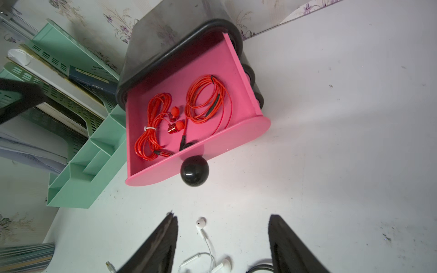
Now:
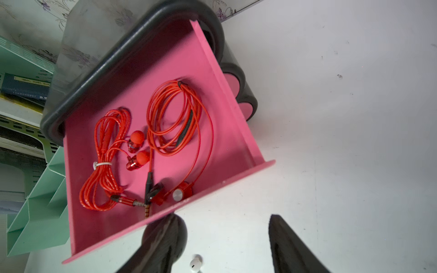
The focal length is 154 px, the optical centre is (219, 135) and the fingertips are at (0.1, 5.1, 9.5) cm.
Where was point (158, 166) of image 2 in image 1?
[189, 132]
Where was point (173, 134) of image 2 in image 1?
[203, 109]
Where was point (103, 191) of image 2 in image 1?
[149, 147]
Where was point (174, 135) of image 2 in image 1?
[203, 110]
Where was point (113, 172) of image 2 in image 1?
[156, 136]
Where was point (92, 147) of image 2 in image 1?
[142, 117]
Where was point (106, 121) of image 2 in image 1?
[154, 99]
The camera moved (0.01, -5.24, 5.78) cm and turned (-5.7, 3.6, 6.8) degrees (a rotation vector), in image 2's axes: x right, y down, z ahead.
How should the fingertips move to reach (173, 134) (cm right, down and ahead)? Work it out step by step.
Match in image 1: (203, 109)
Lens distortion: small
With the camera's turn undone = (203, 109) rotated by (5.7, -3.6, -6.8) degrees = (189, 95)
Disparity in y = 95 - 134 = -39 px
Pixels from centre = 95 - 135 = -40 px
Depth = (focal length * move down - pixels from centre * move ahead) / disparity = (154 * (-5.24) - (-40) * 5.78) / (-39) = (-806.96 - (-231.2)) / (-39) = -575.76 / (-39) = 14.8 cm
Right of the camera = (x - centre x) * depth / focal length = (173 - 219) * 14.8 / 154 = -4.4 cm
Down from the camera = (y - centre y) * depth / focal length = (134 - 135) * 14.8 / 154 = -0.1 cm
From the fingertips = (right, down, depth) - fingertips = (-4.4, -0.1, 14.8) - (0.1, 5.1, 9.5) = (-4.5, -5.2, 5.3) cm
Between the fingers? no
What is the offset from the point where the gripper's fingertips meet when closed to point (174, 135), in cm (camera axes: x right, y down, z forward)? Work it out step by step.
Match in image 1: (203, 110)
Lens distortion: small, but non-square pixels can throw off triangulation
Estimated depth ~ 13.9 cm
Right of the camera = (x - centre x) * depth / focal length = (174 - 219) * 13.9 / 154 = -4.1 cm
Down from the camera = (y - centre y) * depth / focal length = (135 - 135) * 13.9 / 154 = 0.0 cm
From the fingertips = (right, down, depth) - fingertips = (-4.1, 0.0, 13.9) - (0.1, 5.1, 9.5) = (-4.2, -5.1, 4.4) cm
Between the fingers? no
